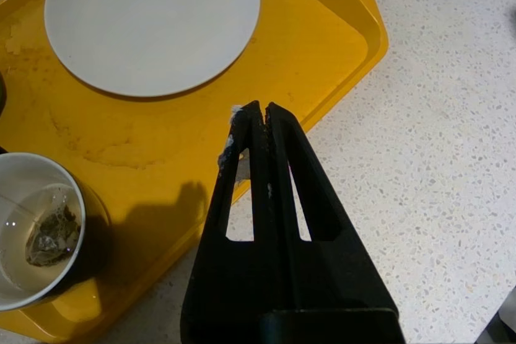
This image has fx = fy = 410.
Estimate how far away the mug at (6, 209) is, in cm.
24.5
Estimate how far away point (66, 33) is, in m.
0.37
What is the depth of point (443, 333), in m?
0.29
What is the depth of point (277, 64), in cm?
38.2
